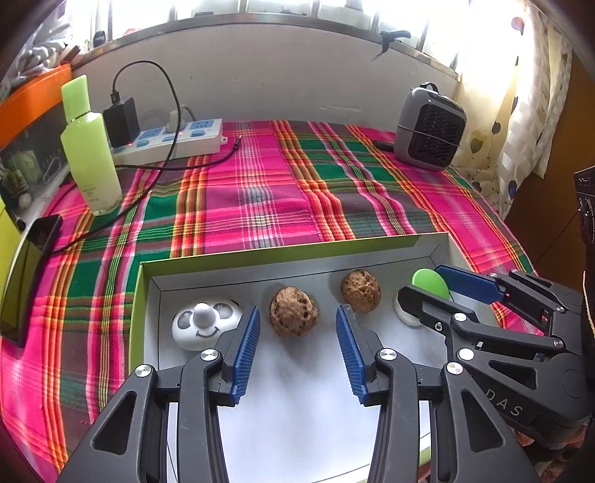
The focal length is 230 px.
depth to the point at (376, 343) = 8.6 centimeters.
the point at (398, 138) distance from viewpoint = 30.1 centimeters.
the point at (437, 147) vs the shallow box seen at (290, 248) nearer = The shallow box seen at (290, 248).
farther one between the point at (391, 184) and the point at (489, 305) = The point at (391, 184).
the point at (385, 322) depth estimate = 15.2 centimeters.
